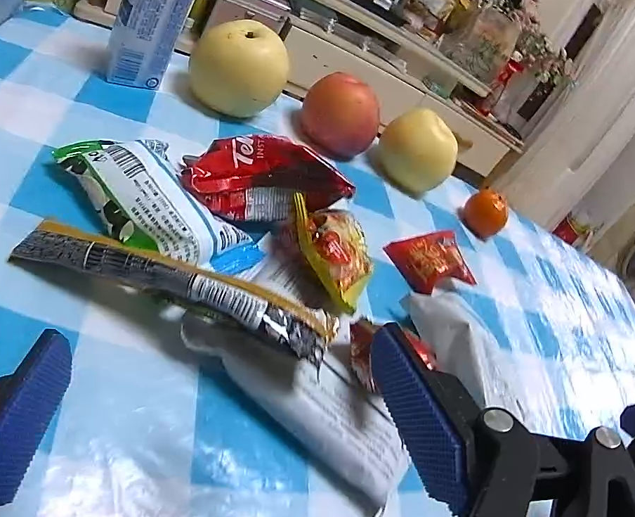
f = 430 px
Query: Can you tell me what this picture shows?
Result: A gripper reaches over a table with a blue-and-white checked cover, where several snack packets and wrappers lie in front of some fruit.
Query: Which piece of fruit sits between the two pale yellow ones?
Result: The reddish, apple-like one
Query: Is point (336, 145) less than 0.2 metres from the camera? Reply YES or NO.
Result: NO
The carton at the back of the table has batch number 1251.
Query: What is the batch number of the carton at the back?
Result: Batch number 1251
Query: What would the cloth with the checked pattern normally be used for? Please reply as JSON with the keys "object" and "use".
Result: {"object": "checked tablecloth", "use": "covering and protecting a table"}
